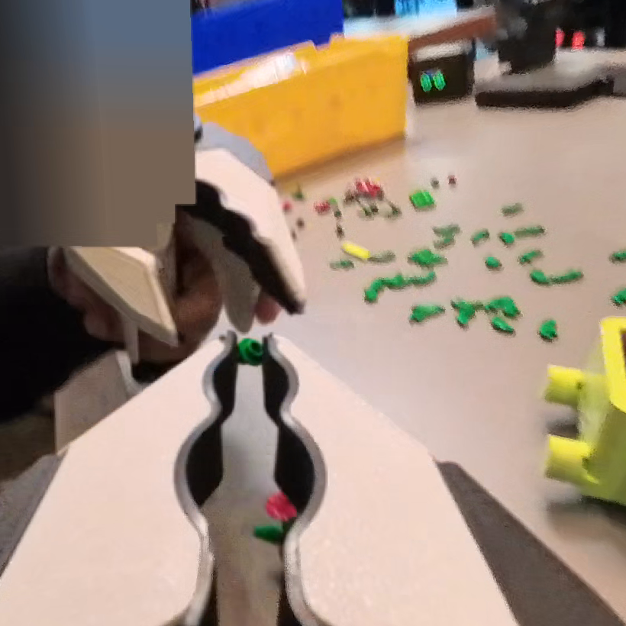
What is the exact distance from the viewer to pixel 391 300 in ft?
1.363

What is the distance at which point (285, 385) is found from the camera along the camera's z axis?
4.60 inches

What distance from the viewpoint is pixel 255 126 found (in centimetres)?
71.2

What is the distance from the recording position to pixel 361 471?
9.1cm

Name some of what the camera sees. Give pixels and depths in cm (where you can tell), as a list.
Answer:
- flower [277, 512]
- yellow bin [305, 106]: 72.5 cm

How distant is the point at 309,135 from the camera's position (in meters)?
0.742

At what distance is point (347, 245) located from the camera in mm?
512

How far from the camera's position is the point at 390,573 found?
73 millimetres

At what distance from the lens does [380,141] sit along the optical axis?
2.558 feet
